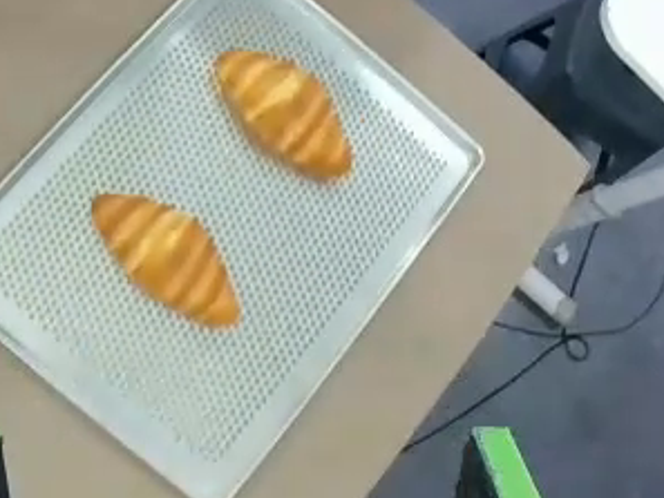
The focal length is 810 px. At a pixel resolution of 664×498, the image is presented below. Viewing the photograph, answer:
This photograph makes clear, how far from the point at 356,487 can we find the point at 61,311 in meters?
0.289

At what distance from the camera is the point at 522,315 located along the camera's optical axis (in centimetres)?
173.5

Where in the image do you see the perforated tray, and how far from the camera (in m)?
(191,396), 0.642 m

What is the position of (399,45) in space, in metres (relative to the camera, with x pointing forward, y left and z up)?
(0.748, -0.066, 0.191)

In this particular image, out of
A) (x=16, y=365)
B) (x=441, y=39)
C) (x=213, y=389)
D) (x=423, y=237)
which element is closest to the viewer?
(x=16, y=365)

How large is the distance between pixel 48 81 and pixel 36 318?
201 millimetres

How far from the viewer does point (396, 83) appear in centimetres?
73.2

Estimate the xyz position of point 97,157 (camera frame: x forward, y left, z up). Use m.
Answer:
(0.647, 0.194, 0.076)

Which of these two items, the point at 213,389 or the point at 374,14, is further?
the point at 374,14

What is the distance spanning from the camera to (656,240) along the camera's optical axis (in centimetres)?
189.2

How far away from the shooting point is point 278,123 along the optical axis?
2.157ft

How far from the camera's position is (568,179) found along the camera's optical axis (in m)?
0.784

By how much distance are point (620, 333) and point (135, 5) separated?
1486mm

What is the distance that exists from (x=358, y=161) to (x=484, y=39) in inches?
48.76

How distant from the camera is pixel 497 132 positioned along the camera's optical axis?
0.765 metres

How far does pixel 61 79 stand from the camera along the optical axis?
2.127ft

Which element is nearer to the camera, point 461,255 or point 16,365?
point 16,365

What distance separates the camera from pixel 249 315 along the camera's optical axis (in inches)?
26.25
